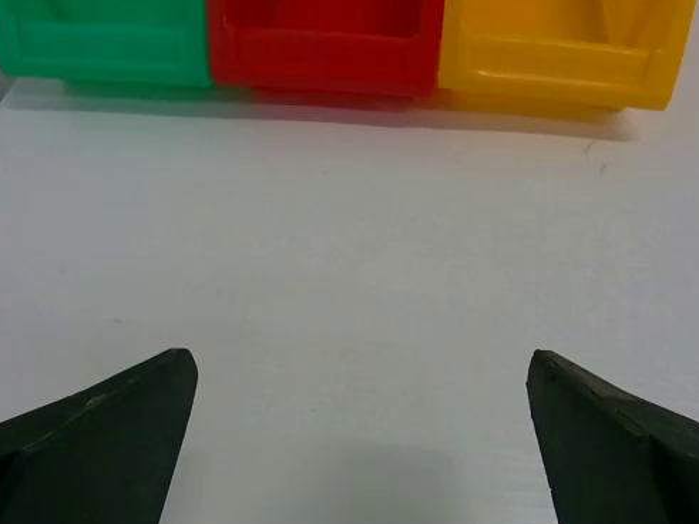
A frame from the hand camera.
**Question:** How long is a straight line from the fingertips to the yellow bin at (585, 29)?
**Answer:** 32.4 cm

